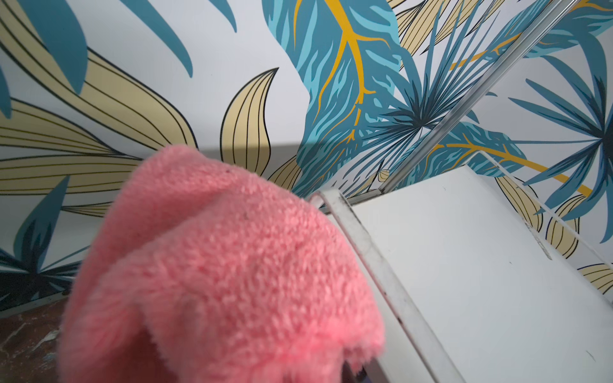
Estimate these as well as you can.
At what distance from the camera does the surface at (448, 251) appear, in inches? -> The estimated depth of the surface at (448, 251) from the camera is 6.4 in.
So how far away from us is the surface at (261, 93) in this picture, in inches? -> The surface at (261, 93) appears at a camera distance of 10.3 in.
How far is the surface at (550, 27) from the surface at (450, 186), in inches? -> As the crow flies, the surface at (550, 27) to the surface at (450, 186) is 23.4 in.
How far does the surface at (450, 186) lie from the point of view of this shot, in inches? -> Looking through the camera, the surface at (450, 186) is about 9.0 in away.
